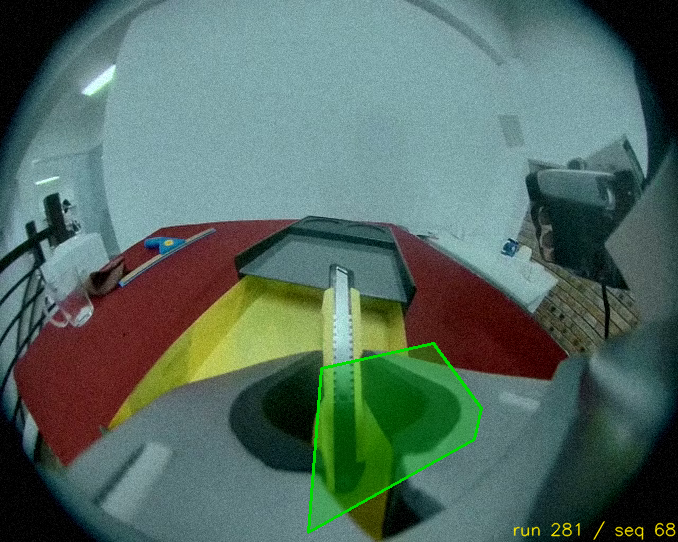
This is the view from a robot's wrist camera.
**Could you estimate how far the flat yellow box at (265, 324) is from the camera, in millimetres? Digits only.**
189

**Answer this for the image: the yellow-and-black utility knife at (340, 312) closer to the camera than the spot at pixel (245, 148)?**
Yes.

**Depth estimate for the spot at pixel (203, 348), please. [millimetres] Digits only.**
132

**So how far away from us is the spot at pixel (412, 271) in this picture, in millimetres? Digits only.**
360

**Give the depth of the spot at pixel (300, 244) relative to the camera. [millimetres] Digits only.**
284

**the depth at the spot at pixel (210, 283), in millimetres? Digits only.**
247

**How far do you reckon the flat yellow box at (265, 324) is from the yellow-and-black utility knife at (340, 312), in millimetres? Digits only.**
122

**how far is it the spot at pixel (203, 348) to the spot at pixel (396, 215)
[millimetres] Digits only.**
847

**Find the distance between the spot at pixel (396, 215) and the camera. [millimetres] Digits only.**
760

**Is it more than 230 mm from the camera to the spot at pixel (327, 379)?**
No.

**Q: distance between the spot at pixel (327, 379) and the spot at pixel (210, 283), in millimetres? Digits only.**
277

